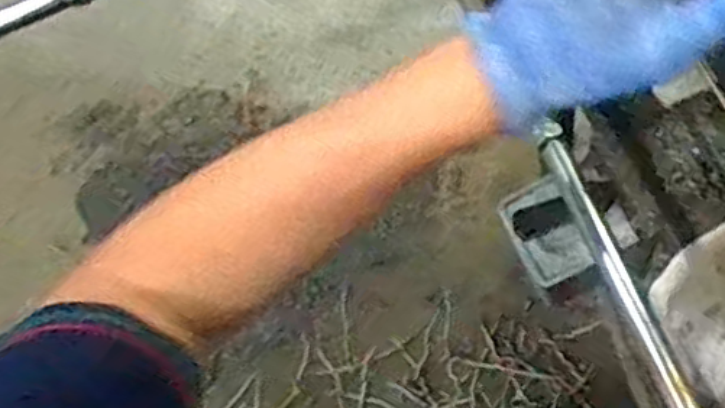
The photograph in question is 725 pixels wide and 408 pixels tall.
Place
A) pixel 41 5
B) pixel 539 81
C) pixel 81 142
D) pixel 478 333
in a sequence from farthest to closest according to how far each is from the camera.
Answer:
pixel 81 142, pixel 478 333, pixel 41 5, pixel 539 81

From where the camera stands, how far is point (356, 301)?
1.417 m

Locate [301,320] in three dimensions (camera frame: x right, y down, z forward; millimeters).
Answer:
(-92, 188, 1417)

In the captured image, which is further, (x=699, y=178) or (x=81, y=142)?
(x=81, y=142)

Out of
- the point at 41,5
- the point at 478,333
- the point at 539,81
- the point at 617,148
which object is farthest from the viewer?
the point at 478,333

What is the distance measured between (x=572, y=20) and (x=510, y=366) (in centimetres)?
104.8

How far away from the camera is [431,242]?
1.421 m

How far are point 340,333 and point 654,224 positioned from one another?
0.811m

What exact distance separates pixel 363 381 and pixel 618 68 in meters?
1.099

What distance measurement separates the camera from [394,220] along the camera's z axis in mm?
1435

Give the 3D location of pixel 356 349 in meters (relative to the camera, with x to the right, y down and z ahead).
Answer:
(-0.005, 0.235, 1.397)

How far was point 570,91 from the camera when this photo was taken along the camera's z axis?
0.339 meters

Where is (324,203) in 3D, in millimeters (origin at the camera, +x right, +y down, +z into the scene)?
(-16, 0, 404)

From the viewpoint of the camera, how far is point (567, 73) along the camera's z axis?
33.9cm

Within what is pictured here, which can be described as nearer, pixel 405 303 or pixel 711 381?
pixel 711 381

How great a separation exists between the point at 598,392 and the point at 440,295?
297 millimetres

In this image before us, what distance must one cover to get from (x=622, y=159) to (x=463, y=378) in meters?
0.721

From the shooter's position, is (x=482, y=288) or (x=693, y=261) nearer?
(x=693, y=261)

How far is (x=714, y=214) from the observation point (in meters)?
0.627

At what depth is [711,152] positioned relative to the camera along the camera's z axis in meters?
0.639

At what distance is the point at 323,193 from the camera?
1.307ft

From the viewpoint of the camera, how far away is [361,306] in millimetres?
1416

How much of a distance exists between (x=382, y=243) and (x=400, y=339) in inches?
6.41
